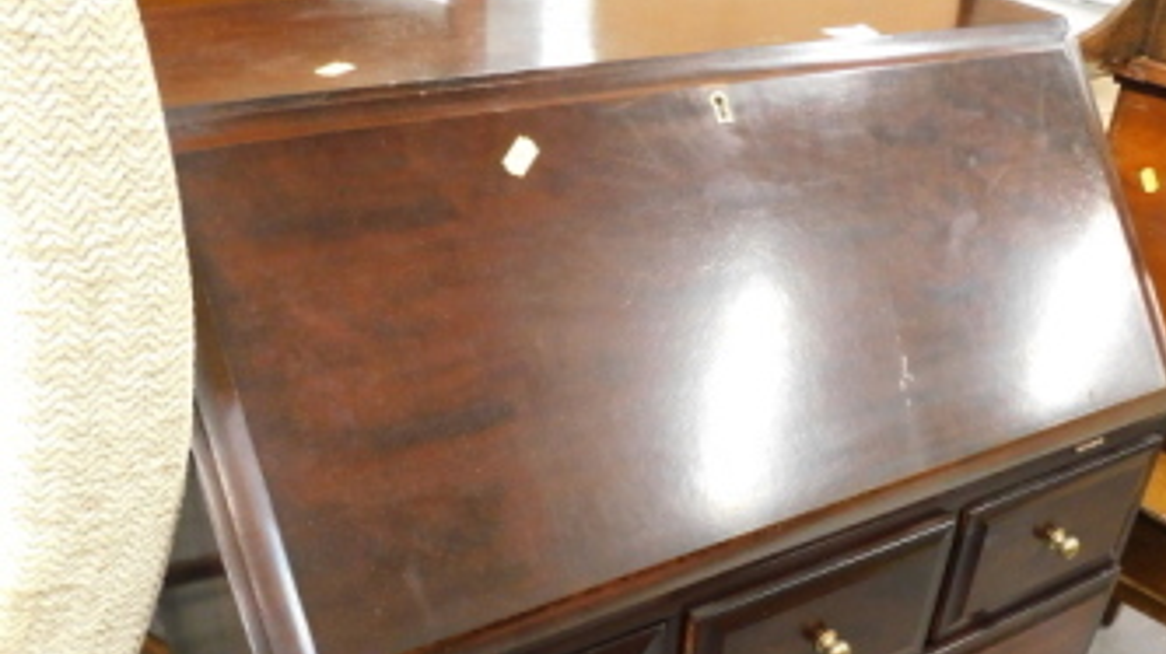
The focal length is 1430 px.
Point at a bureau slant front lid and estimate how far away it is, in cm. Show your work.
Location: (642, 327)
Edge pixels: (208, 438), (1118, 208)
Apparent size = √((1118 − 208)² + (438 − 208)²) = 939 px
Actual size ≈ 70.7 cm
Distance = focal length × actual size ÷ apparent size = 1430 × 70.7 ÷ 939 = 107.7 cm
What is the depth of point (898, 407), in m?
1.168
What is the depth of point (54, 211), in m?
0.778
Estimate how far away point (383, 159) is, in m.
1.021
